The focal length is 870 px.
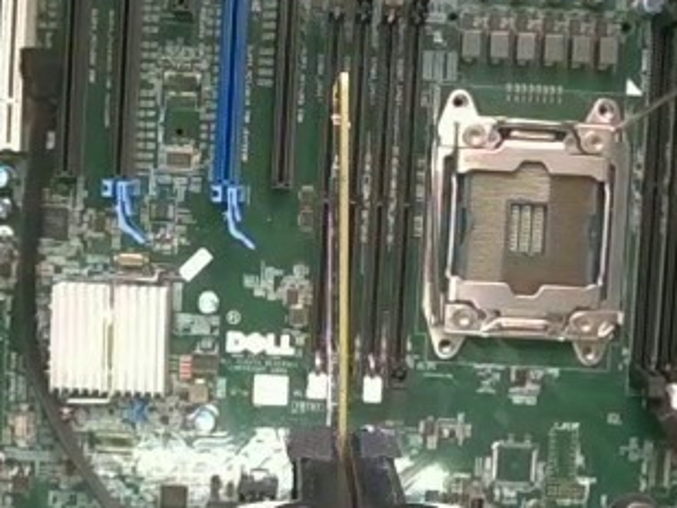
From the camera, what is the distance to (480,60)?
0.330 metres

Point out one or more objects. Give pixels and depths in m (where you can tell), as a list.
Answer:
- ram (342,241)
- empty processor socket (535,228): 0.336 m

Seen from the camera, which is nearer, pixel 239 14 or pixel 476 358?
pixel 239 14

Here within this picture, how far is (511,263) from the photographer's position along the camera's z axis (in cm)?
33.7

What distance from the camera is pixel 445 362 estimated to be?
343 mm

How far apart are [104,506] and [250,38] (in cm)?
19.0

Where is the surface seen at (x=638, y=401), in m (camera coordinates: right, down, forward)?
(0.117, 0.057, 0.348)

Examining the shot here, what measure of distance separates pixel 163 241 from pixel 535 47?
0.162 metres

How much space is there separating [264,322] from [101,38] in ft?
0.416

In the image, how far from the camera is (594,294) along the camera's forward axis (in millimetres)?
339

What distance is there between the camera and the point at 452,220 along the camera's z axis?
0.334m

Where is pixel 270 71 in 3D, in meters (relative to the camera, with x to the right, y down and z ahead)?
(-0.026, -0.071, 0.327)

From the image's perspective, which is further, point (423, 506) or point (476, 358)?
point (476, 358)

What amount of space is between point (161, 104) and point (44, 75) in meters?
0.045

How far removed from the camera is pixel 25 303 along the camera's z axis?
1.080ft

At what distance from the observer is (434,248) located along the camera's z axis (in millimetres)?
336

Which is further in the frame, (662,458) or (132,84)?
(662,458)

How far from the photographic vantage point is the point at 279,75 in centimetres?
32.6
